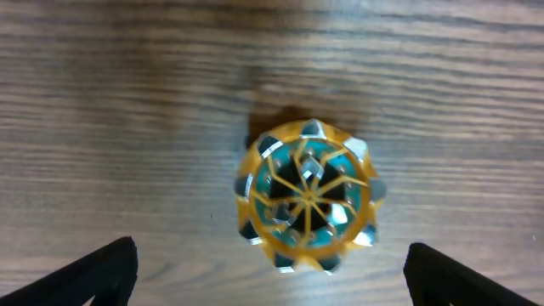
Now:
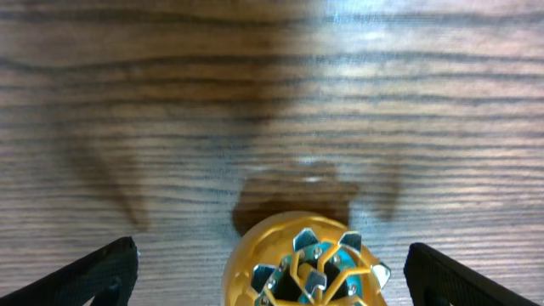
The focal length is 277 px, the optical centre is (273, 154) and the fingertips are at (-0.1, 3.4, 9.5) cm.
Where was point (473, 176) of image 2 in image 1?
[490, 106]
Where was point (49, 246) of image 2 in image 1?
[100, 146]
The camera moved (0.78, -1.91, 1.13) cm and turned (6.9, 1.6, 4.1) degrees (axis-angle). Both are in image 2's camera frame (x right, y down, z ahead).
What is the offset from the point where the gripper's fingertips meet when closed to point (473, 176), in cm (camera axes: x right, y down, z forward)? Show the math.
Same point in image 1: (490, 106)
Lens distortion: small
Without the rotation = (490, 106) rotated by (-6.9, -1.6, -4.1) degrees = (472, 126)
Shift in y = 126 - 176 = -50 px
Pixels from centre = 126 - 154 = -28 px
Depth = (focal length * move down - pixels from centre * move ahead) / shift = (277 * (-1.91) - (-28) * 1.13) / (-50) = (-529.07 - (-31.64)) / (-50) = -497.43 / (-50) = 9.9 cm
Right of the camera = (x - centre x) * depth / focal length = (473 - 273) * 9.9 / 277 = 7.1 cm
Down from the camera = (y - centre y) * depth / focal length = (176 - 154) * 9.9 / 277 = 0.8 cm
Offset = (right, down, depth) - fingertips = (7.1, 0.8, 9.9) - (-0.1, 3.4, 9.5) = (7.2, -2.6, 0.4) cm
Between the fingers? no
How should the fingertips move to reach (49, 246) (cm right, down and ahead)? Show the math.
Same point in image 1: (100, 146)
Lens distortion: small
Without the rotation = (100, 146) rotated by (-6.9, -1.6, -4.1) degrees = (89, 193)
Shift in y = 193 - 246 = -53 px
Pixels from centre = 193 - 154 = 39 px
Depth = (focal length * move down - pixels from centre * move ahead) / shift = (277 * (-1.91) - 39 * 1.13) / (-53) = (-529.07 - 44.07) / (-53) = -573.14 / (-53) = 10.8 cm
Right of the camera ~ -8.9 cm
Down from the camera ~ 3.6 cm
Offset = (right, down, depth) - fingertips = (-8.9, 3.6, 10.8) - (-0.1, 3.4, 9.5) = (-8.8, 0.2, 1.3) cm
Between the fingers? no
